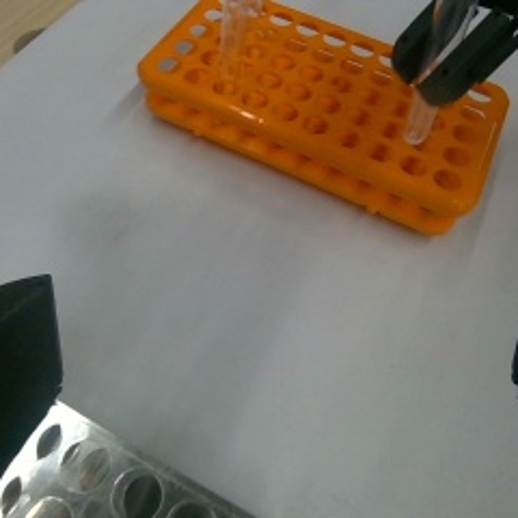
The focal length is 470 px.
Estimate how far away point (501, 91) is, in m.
0.331
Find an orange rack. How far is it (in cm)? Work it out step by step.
Position in the image: (309, 113)
Edges: (158, 44), (489, 170)
Apparent size = √((489 − 158)² + (170 − 44)²) = 354 px
Real size ≈ 24.1 cm
Depth = focal length × real size ÷ apparent size = 470 × 24.1 ÷ 354 = 32.0 cm
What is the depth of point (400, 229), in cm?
32.7
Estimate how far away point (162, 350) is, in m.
0.275
